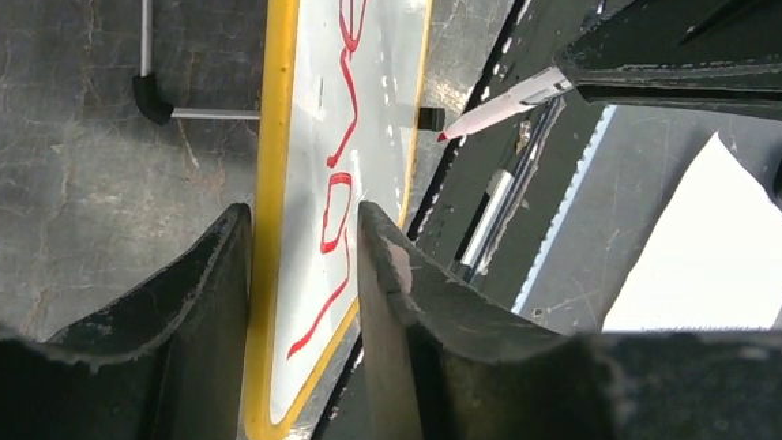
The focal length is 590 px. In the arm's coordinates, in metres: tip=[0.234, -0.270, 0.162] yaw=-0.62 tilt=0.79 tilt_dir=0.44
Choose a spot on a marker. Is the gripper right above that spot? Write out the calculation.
Marker: pixel (544, 85)
Where the gripper would land: (302, 214)
Error right in the image ≈ 0.103 m
Error up in the image ≈ 0.024 m
Image right, in the arm's axes = (cos(yaw), sin(yaw)) = (cos(-0.62), sin(-0.62)) = (0.814, -0.581)
Image up, in the arm's axes = (-sin(yaw), cos(yaw)) = (0.581, 0.814)
Move = error right * image right + error up * image up = 0.103 * (0.814, -0.581) + 0.024 * (0.581, 0.814) = (0.098, -0.040) m
Goal = tip + move = (0.234, -0.270) + (0.098, -0.040) = (0.332, -0.310) m
Distance to move = sqrt(0.098^2 + (-0.040)^2) = 0.106 m
Lined up (within 0.02 m)? 0.106 >= 0.02, so no
